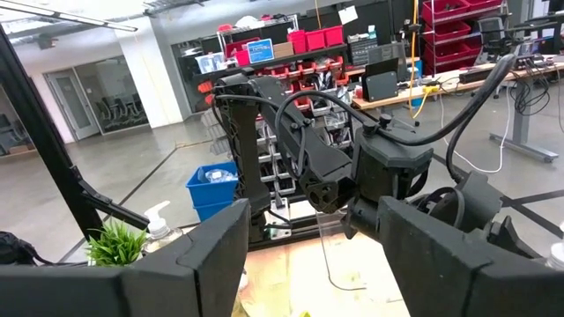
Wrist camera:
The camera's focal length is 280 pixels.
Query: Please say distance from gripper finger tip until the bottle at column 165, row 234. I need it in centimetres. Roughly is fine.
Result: 39 centimetres
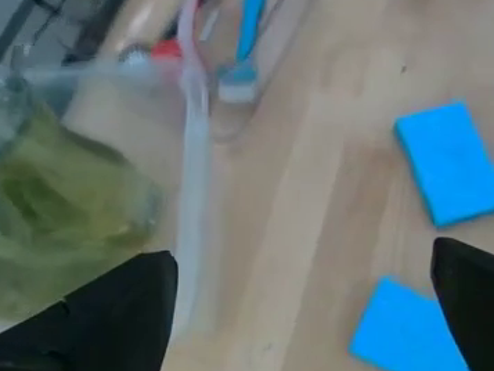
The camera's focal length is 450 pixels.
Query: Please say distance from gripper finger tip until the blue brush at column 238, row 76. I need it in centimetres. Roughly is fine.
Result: 34 centimetres
